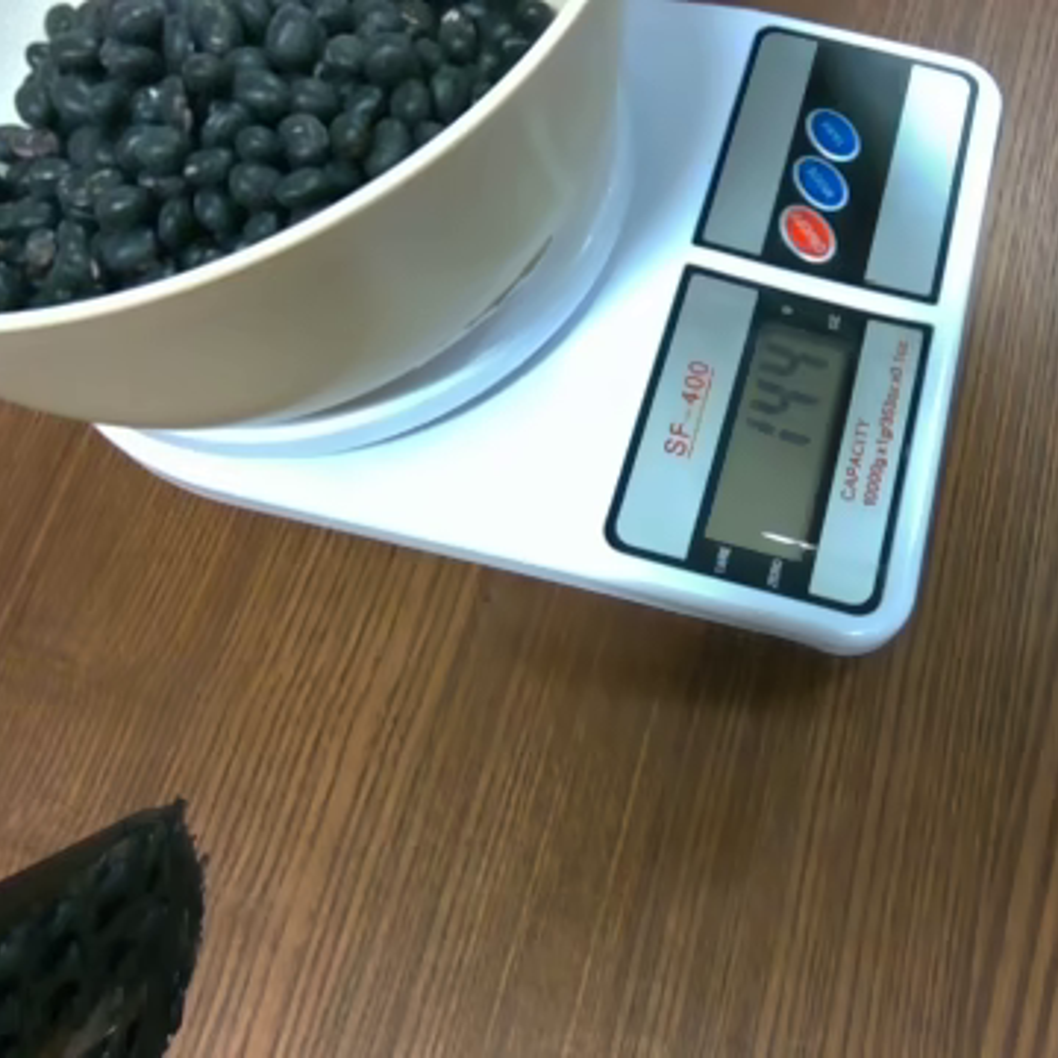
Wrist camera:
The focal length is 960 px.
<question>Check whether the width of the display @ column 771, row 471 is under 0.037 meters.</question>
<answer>Yes</answer>
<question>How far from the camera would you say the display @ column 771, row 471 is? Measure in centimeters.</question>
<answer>19.6 centimeters</answer>
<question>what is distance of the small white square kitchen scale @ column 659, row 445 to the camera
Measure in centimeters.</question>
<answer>19.7 centimeters</answer>
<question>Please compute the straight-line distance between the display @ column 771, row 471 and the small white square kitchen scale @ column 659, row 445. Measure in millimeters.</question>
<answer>24 millimeters</answer>
